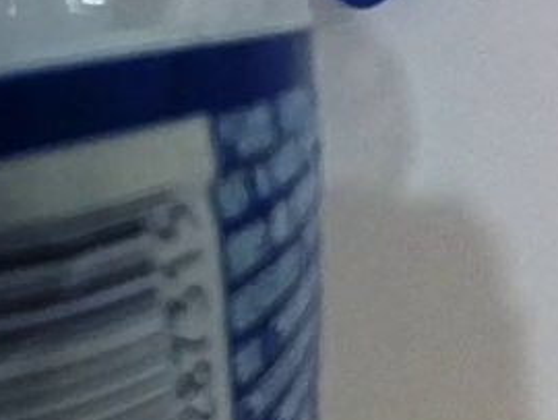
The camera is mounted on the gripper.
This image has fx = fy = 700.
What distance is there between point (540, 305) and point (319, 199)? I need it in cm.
Around 8.0 cm.

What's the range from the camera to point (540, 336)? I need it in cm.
16.5 cm.

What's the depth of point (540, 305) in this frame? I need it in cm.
About 16.8 cm from the camera.

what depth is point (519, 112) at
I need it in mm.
The depth is 186 mm.

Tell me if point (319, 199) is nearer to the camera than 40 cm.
yep

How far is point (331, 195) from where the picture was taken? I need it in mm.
Depth: 218 mm.

